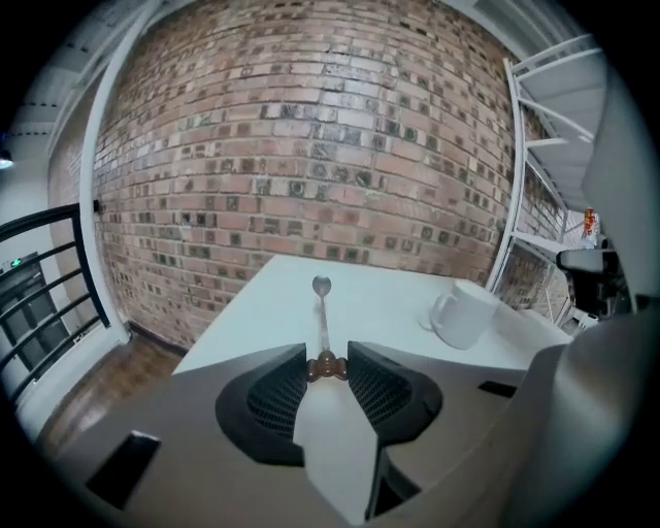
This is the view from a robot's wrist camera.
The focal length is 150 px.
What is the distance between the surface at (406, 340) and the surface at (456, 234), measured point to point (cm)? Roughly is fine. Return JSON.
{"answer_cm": 51}
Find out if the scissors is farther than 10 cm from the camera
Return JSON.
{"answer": null}
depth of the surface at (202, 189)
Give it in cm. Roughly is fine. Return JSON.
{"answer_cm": 42}
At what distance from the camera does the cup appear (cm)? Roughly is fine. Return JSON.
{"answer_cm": 18}
